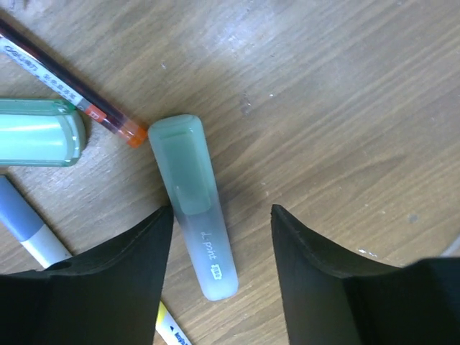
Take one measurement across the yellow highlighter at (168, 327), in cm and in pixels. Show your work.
True size ≈ 1.2 cm
Edges: (160, 334), (175, 322)
Size in pixels = √((175 − 160)² + (334 − 322)²) = 19 px
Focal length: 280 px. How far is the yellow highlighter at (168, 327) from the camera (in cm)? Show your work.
Depth = focal length × true size ÷ size in pixels = 280 × 1.2 ÷ 19 = 17.7 cm
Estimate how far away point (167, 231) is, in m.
0.14
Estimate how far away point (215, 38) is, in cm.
11.7
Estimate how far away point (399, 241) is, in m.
0.21
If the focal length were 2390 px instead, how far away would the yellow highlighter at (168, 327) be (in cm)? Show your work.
Depth = focal length × true size ÷ size in pixels = 2390 × 1.2 ÷ 19 = 150.9 cm
